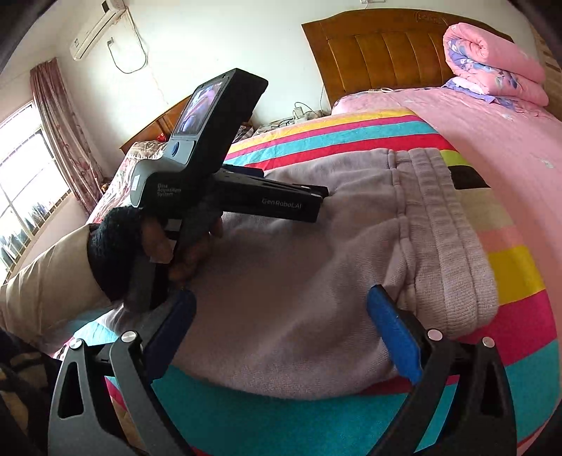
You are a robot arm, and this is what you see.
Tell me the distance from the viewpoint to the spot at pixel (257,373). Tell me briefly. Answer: Close to 10.6 cm.
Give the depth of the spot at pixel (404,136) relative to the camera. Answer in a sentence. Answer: I'd estimate 28.0 cm.
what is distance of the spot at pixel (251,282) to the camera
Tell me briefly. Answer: Maybe 15.7 cm.
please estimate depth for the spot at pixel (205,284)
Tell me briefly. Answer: 17.0 cm from the camera.
